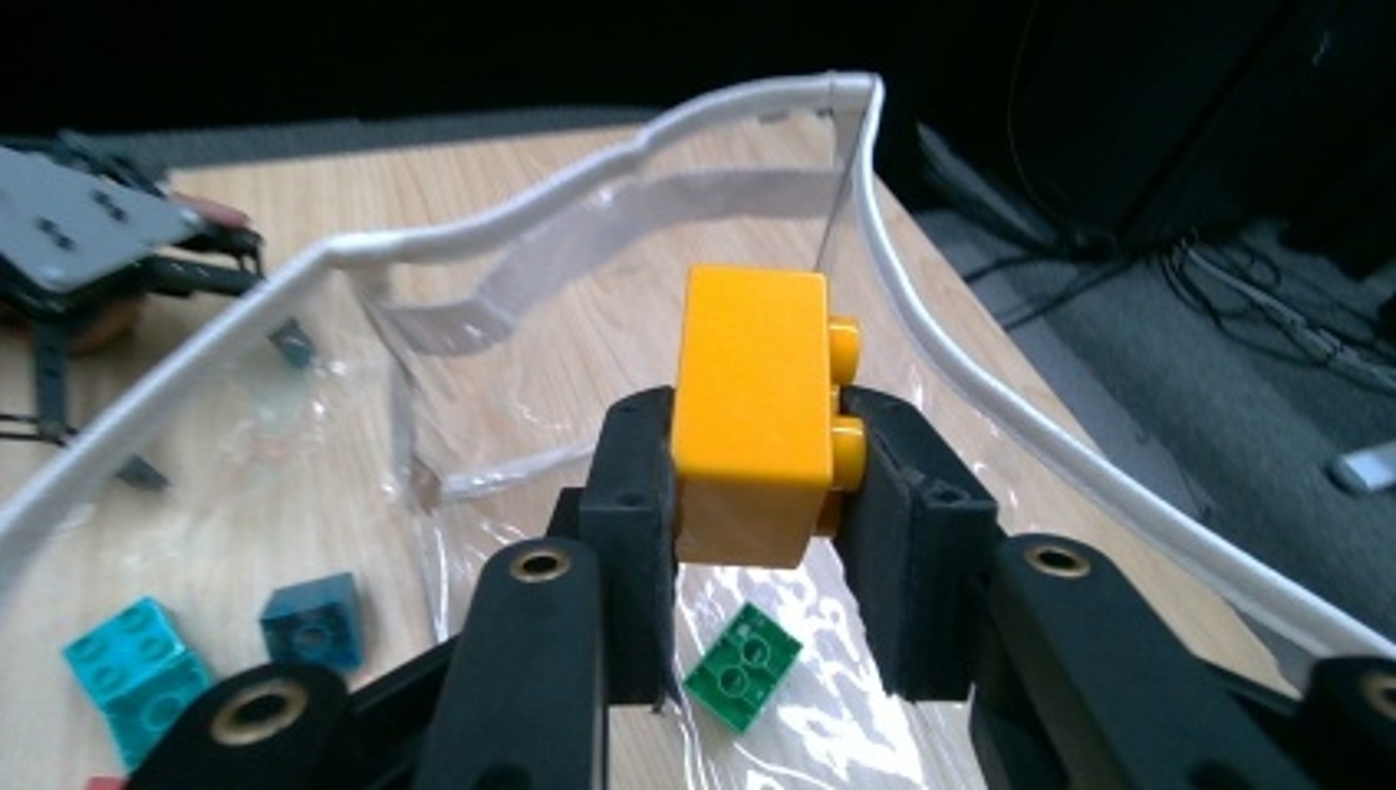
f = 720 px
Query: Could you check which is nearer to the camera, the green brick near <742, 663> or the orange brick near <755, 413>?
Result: the orange brick
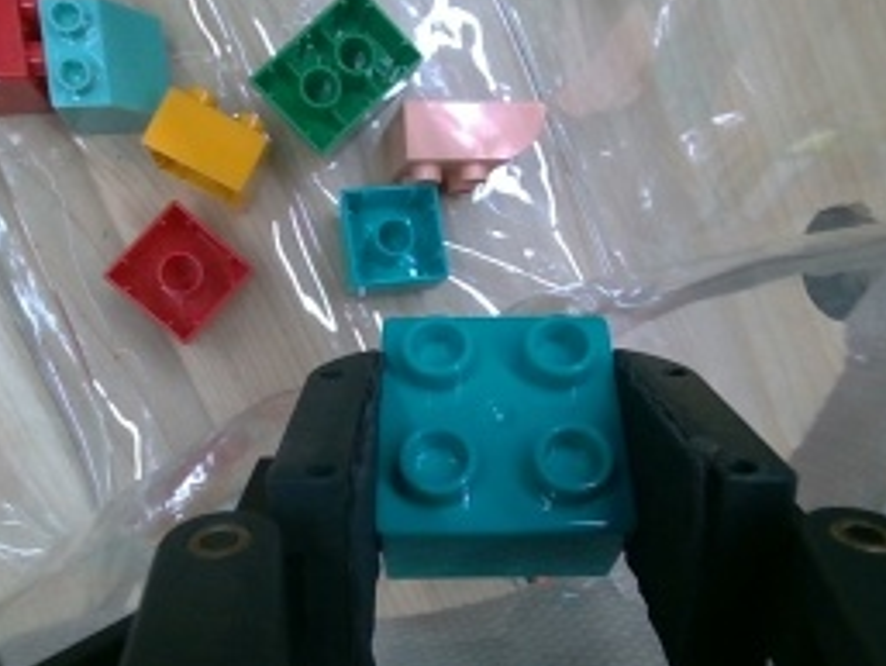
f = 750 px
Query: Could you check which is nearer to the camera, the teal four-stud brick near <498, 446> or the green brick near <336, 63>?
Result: the teal four-stud brick
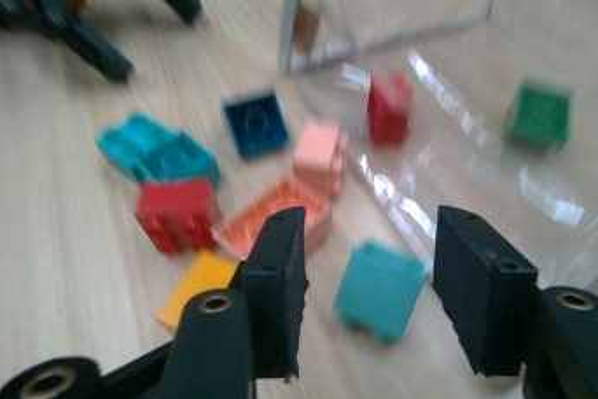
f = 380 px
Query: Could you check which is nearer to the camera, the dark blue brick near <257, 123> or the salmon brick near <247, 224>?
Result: the salmon brick
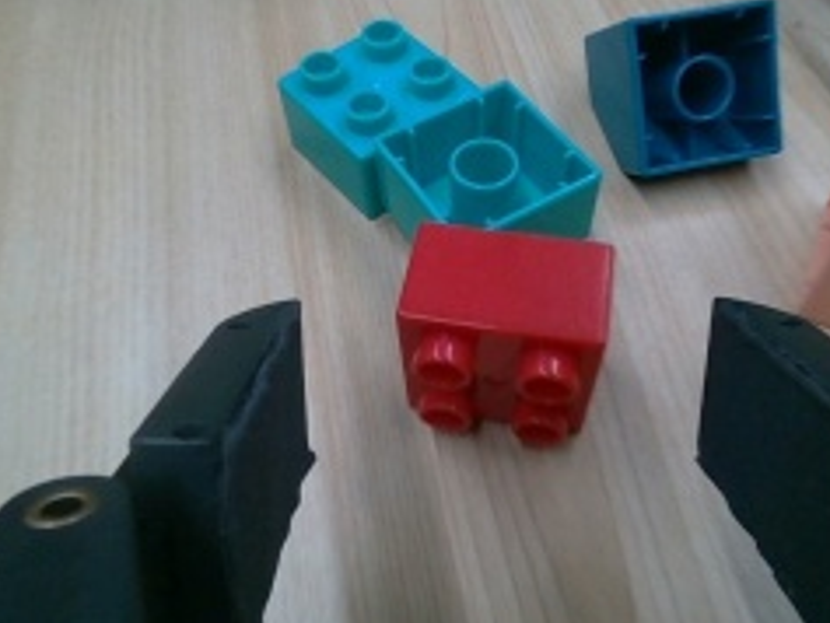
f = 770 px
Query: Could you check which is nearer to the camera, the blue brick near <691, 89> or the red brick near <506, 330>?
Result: the red brick
